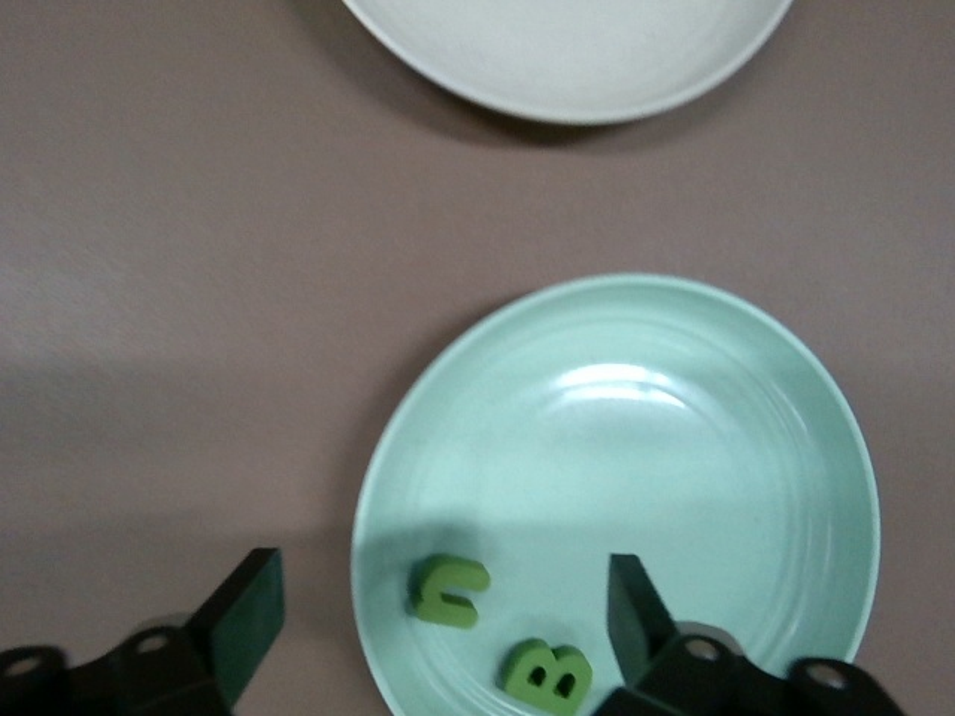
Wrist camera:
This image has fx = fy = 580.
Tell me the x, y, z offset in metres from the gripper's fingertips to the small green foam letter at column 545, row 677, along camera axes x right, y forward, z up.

[0.034, 0.052, -0.056]

